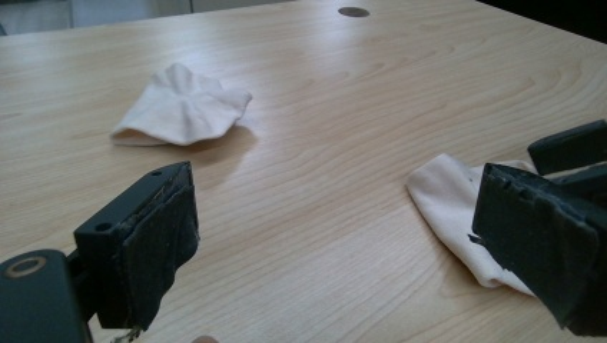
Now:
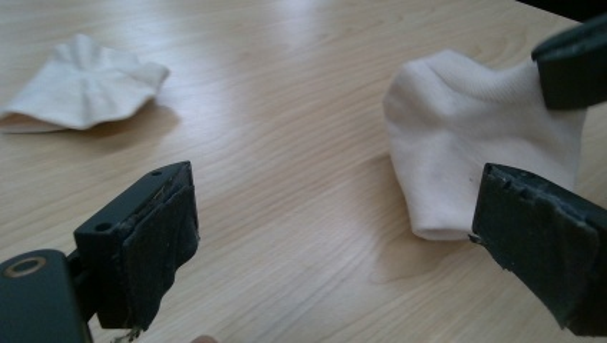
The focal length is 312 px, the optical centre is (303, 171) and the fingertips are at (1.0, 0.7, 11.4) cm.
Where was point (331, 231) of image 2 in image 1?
[402, 246]
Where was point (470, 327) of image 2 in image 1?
out of view
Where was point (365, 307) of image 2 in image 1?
[437, 317]
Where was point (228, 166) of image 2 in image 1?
[305, 183]
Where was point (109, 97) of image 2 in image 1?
[205, 118]
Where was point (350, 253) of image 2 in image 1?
[420, 268]
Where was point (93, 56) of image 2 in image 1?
[187, 81]
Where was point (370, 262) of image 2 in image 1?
[439, 276]
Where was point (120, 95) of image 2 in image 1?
[212, 116]
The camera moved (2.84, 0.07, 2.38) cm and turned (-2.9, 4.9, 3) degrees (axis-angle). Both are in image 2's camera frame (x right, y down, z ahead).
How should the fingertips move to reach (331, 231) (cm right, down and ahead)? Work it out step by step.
Match in image 1: (402, 246)
Lens distortion: small
With the camera's turn undone = (402, 246) rotated by (2.9, -4.9, -3) degrees = (376, 224)
Disparity in x = 376 - 331 = 45 px
Pixels from centre = 376 - 303 = 73 px
Depth = (focal length * move right - pixels from centre * move ahead) / disparity = (312 * 2.84 - 73 * 2.38) / 45 = (886.08 - 173.74) / 45 = 712.34 / 45 = 15.8 cm
Right of the camera = (x - centre x) * depth / focal length = (331 - 303) * 15.8 / 312 = 1.4 cm
Down from the camera = (y - centre y) * depth / focal length = (231 - 171) * 15.8 / 312 = 3.0 cm
From the fingertips = (right, down, depth) - fingertips = (1.4, 3.0, 15.8) - (1.0, 0.7, 11.4) = (0.4, 2.3, 4.4) cm
Between the fingers? no
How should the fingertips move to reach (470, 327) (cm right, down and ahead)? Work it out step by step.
Match in image 1: out of view, so can't triangulate
Depth by eye: about 13.2 cm
Right of the camera = (x - centre x) * depth / focal length = (470 - 303) * 13.2 / 312 = 7.1 cm
Down from the camera = (y - centre y) * depth / focal length = (327 - 171) * 13.2 / 312 = 6.6 cm
From the fingertips = (right, down, depth) - fingertips = (7.1, 6.6, 13.2) - (1.0, 0.7, 11.4) = (6.1, 5.9, 1.8) cm
Between the fingers? no
